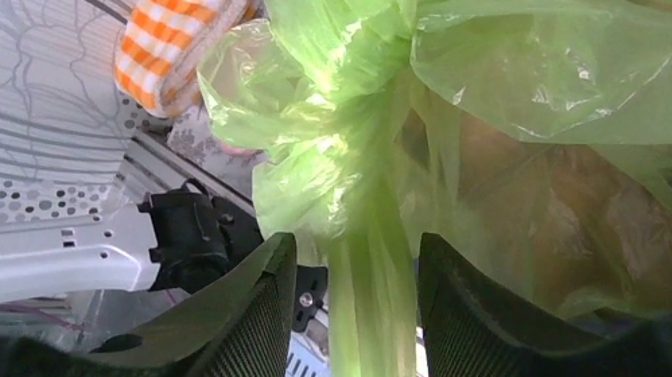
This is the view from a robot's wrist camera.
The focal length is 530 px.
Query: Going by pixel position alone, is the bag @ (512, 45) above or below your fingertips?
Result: The bag @ (512, 45) appears above the fingertips in the image.
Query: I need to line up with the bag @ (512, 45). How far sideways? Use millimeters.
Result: Estimate: 36 mm right.
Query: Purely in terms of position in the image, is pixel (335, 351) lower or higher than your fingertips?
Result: Pixel (335, 351) is lower in the image.
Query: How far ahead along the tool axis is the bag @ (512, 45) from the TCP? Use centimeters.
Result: Roughly 1.7 cm.
